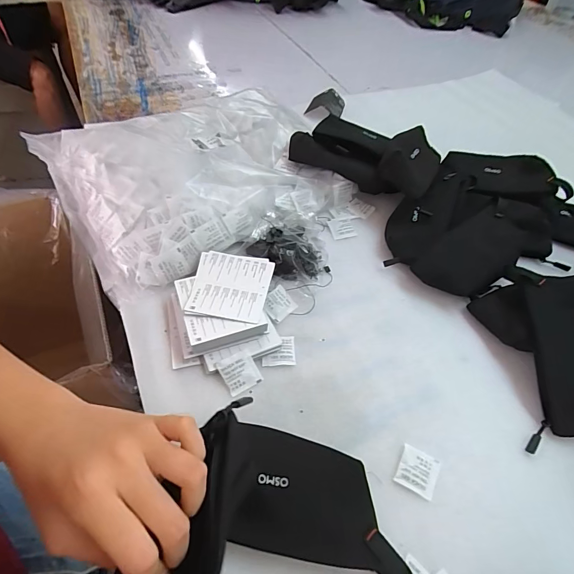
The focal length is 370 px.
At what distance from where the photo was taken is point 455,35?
4.896ft

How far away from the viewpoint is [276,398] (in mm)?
415

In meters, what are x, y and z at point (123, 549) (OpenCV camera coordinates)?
(-0.080, 0.129, 0.185)

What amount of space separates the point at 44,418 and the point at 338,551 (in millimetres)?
253

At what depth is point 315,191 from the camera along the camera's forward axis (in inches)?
24.20

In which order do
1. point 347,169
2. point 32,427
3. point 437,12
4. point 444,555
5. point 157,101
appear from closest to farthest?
point 32,427
point 444,555
point 347,169
point 157,101
point 437,12

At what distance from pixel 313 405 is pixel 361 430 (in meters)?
0.058

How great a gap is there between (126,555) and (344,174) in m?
0.582

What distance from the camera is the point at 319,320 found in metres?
0.484

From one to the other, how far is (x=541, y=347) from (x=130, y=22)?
4.556ft

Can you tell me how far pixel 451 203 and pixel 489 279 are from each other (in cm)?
15.4

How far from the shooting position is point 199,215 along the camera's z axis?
0.509 meters

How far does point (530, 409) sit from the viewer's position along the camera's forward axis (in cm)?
41.9

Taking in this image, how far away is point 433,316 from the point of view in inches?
19.75

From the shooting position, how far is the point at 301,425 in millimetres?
399

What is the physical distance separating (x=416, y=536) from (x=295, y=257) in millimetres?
341

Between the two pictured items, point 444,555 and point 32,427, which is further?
point 444,555

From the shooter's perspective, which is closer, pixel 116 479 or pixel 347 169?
pixel 116 479

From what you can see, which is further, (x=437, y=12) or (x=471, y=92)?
(x=437, y=12)

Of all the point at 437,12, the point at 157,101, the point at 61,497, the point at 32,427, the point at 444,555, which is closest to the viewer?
the point at 61,497

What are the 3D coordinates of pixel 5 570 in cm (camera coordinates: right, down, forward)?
(-18.6, 18.8, 25.3)

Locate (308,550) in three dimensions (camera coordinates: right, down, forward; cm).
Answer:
(1.8, 22.5, 31.4)

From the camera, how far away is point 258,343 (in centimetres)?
44.3
